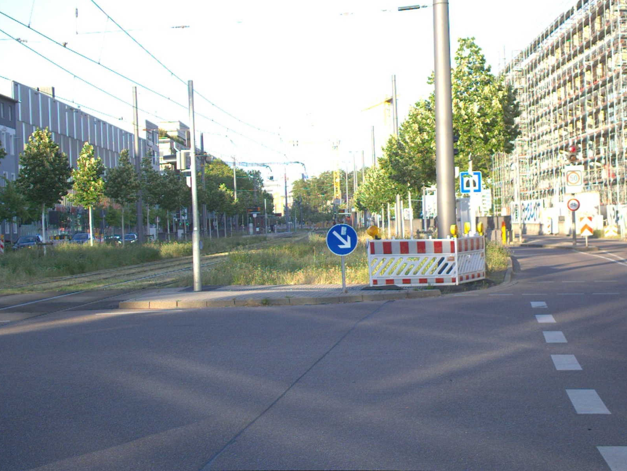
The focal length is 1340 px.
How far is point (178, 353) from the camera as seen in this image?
15.9 metres

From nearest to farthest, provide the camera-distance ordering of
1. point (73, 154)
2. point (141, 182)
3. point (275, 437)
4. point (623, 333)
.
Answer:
point (275, 437) → point (623, 333) → point (73, 154) → point (141, 182)

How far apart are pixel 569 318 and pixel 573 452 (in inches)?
444

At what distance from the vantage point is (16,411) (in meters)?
11.1

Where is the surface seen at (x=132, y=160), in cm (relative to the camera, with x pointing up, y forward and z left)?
(406, 7345, 992)

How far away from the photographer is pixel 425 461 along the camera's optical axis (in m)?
8.50

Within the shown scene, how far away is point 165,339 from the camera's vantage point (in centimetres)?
1753

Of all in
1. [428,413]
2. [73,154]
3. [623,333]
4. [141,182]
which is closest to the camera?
[428,413]

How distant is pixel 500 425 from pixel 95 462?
3066 millimetres

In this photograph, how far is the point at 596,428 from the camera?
379 inches

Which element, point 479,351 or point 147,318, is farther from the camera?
point 147,318

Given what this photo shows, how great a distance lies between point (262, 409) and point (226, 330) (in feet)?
26.4

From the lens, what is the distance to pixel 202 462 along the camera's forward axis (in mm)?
8599

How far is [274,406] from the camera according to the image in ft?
36.2

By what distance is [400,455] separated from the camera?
868 centimetres

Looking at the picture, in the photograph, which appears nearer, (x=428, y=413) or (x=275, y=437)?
(x=275, y=437)

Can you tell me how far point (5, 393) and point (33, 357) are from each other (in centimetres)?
336

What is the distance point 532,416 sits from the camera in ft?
33.8

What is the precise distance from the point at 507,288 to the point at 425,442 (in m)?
19.0

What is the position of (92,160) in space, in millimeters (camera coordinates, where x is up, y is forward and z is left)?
(3522, 63456, 10452)

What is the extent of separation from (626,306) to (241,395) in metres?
11.7

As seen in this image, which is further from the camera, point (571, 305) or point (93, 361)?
point (571, 305)

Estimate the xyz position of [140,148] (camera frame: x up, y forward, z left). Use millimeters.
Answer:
(4755, 73676, 9483)
